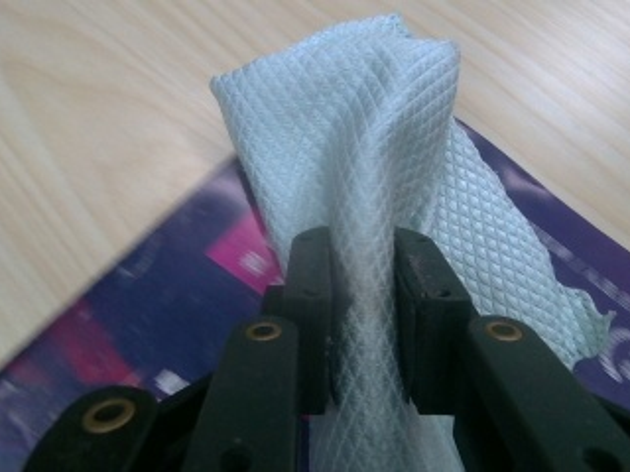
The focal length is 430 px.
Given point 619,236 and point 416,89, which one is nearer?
point 416,89

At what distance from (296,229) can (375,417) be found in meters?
0.041

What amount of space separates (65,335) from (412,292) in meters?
0.095

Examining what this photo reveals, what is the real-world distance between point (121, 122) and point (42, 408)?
0.086m

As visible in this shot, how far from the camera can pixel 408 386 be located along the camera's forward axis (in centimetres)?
7.5

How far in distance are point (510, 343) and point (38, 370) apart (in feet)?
0.373

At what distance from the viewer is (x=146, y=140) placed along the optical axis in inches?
5.38

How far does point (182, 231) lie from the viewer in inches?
4.97

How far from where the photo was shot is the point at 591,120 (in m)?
0.148

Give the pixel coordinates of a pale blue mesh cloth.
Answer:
(367,128)

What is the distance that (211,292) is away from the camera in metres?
0.120

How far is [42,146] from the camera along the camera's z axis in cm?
13.5

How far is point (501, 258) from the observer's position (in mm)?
94

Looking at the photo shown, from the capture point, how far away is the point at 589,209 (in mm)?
136

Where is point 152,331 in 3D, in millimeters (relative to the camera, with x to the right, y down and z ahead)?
(-44, 26, 115)

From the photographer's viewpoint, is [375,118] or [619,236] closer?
[375,118]

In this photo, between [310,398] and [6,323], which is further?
[6,323]

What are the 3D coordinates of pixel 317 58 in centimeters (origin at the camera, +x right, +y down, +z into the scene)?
(0.1, -4.0, 9.5)
